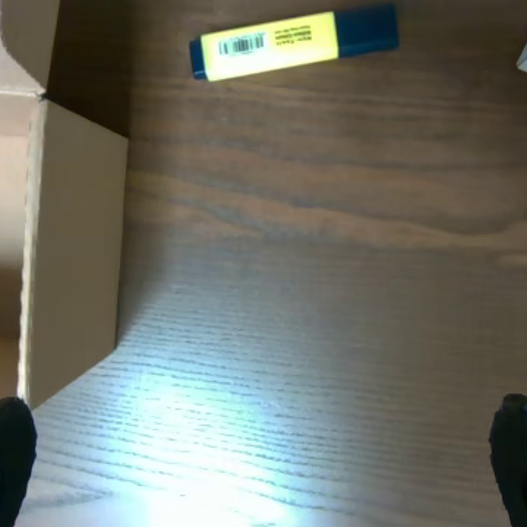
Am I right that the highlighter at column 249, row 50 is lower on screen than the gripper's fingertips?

No.

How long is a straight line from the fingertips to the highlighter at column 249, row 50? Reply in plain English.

Right now, the highlighter is 22.8cm from the gripper tips.

